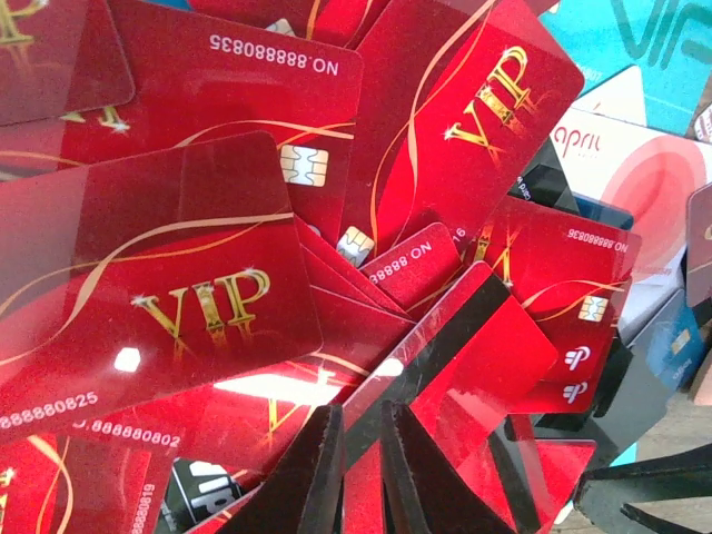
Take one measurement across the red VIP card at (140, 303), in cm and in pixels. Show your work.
Real size: about 5.3 cm
Edge pixels: (108, 163), (162, 395)
Apparent size = sqrt((162 - 108)^2 + (395 - 163)^2) = 238 px
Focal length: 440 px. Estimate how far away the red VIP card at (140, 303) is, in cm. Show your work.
Depth = focal length * real size / apparent size = 440 * 5.3 / 238 = 9.8 cm
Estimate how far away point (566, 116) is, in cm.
12.9
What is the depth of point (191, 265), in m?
0.096
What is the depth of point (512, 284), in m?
0.131
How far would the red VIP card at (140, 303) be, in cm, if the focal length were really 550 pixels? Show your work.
Depth = focal length * real size / apparent size = 550 * 5.3 / 238 = 12.2 cm
